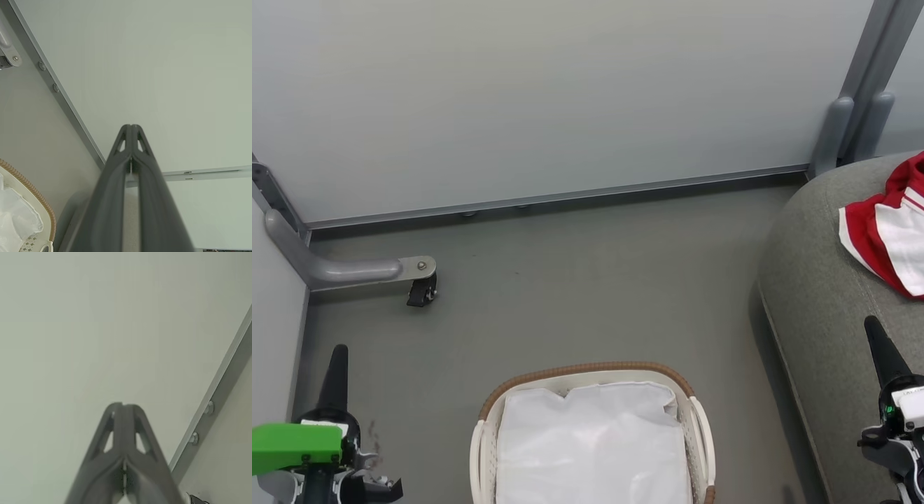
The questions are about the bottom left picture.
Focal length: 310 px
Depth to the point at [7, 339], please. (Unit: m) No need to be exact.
0.62m, roughly.
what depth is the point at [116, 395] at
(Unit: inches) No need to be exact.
It's roughly 29in from the lens.
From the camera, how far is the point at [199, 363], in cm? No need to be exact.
Roughly 73cm from the viewpoint.
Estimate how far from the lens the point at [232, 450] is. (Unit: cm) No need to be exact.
Approximately 75cm.
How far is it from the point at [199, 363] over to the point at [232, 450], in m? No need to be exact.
Close to 0.23m.
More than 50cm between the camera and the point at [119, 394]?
Yes.
